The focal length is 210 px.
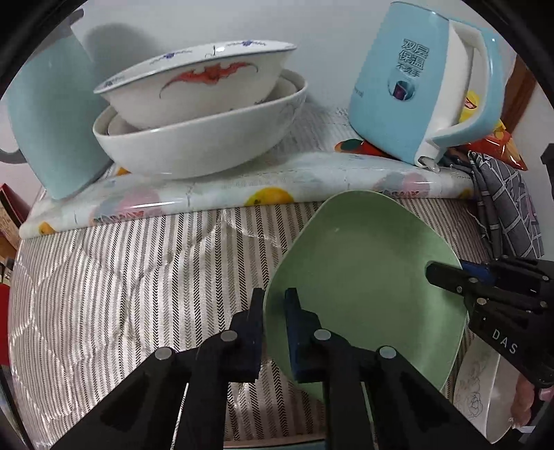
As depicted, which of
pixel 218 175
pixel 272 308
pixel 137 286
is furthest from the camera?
pixel 218 175

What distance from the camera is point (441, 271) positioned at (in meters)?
0.125

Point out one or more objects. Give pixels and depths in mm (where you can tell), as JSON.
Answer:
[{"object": "fruit-print mat", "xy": [215, 194], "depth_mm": 151}, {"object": "light blue thermos jug", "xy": [48, 117]}, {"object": "painted bowl", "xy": [197, 90], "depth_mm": 96}, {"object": "green plate", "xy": [363, 280], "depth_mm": 142}, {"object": "larger white bowl", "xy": [200, 142], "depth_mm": 108}, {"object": "white plate", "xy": [481, 391]}]

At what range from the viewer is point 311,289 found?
13.4 cm

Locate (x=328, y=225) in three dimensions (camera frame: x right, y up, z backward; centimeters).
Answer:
(3.8, 1.1, -14.5)

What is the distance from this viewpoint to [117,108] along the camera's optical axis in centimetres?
10.0

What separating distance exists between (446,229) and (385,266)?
4.34 inches

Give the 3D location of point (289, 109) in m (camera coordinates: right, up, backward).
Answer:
(0.011, 0.087, -0.123)

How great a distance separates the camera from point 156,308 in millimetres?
127

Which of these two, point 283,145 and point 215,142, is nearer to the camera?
point 215,142

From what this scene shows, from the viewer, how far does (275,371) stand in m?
0.114

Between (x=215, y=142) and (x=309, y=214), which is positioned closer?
(x=215, y=142)

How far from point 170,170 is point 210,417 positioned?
14.0cm

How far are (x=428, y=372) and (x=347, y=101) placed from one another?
357mm

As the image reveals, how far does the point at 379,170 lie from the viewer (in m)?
0.165

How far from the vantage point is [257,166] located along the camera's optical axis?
0.549 feet

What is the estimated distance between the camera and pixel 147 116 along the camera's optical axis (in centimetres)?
10.4

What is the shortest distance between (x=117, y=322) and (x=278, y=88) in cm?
23.1
